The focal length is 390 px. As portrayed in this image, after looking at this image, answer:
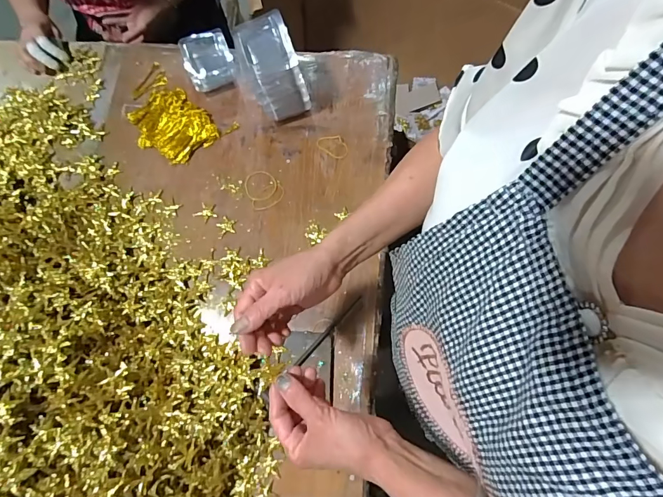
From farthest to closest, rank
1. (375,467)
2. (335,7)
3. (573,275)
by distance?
1. (335,7)
2. (375,467)
3. (573,275)

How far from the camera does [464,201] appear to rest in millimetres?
259

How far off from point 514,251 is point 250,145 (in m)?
0.560

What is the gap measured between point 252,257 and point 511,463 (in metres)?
0.480

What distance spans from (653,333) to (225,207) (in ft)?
1.942

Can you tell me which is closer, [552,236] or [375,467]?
[552,236]

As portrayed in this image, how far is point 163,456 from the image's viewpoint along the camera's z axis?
478mm

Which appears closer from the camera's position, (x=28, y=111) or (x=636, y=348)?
(x=636, y=348)

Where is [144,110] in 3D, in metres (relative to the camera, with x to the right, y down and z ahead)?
(-0.345, -0.254, 0.715)

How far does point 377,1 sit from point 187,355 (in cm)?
119.3

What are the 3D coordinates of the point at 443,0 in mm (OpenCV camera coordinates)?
(345, -761, 1209)

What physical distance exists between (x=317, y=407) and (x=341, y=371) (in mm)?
237

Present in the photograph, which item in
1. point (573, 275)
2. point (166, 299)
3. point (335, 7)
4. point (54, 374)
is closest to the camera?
point (573, 275)

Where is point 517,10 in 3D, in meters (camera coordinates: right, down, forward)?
(0.568, -0.728, 1.207)

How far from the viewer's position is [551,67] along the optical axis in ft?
0.700

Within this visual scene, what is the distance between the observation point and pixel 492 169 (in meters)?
0.245

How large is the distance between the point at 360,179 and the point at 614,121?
0.488m

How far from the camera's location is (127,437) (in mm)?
469

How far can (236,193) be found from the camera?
2.163 ft

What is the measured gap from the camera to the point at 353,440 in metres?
0.318

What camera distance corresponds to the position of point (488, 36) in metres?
1.300

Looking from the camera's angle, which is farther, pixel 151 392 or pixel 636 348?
pixel 151 392

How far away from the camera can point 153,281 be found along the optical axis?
0.605m
